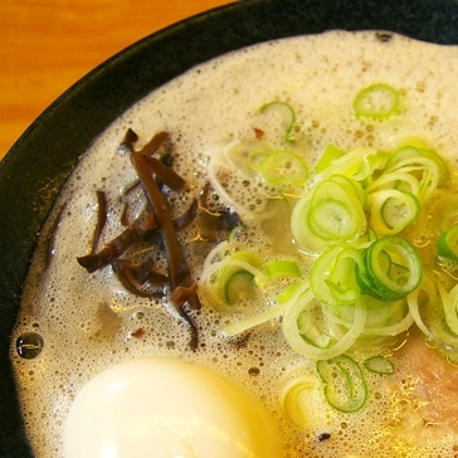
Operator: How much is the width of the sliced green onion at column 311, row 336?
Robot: My estimate is 0.7 inches.
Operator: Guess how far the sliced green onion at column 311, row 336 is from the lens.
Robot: The depth is 9.2 inches.
